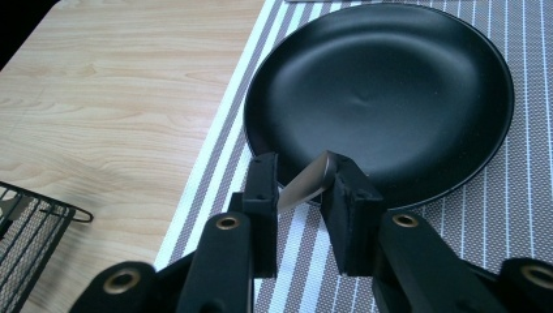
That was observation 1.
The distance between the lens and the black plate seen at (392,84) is 10 in.
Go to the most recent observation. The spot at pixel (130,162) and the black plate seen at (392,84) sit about 11 in from each other.
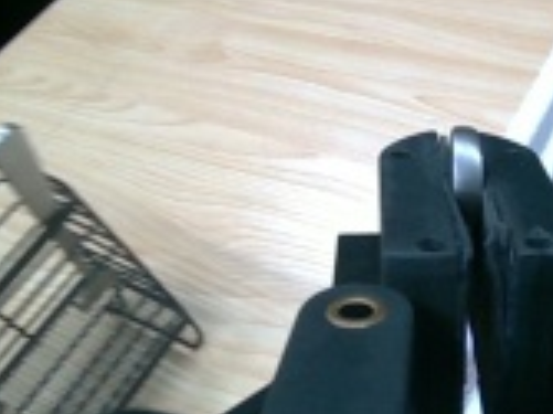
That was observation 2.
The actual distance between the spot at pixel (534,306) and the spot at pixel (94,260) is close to 12 in.
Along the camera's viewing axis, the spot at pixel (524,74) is 17 in out.
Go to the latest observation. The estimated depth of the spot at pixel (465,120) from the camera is 17 in.
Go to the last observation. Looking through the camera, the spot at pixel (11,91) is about 25 in away.
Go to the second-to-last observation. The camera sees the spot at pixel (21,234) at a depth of 13 in.
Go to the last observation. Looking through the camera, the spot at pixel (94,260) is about 14 in away.
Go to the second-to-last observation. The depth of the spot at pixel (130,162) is 13 in.
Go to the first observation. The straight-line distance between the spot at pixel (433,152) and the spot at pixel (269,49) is 8 in.
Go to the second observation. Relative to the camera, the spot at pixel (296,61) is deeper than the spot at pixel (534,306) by 17 in.
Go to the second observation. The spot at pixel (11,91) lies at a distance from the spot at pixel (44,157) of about 4 in.
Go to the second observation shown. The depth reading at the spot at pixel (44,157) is 22 in.
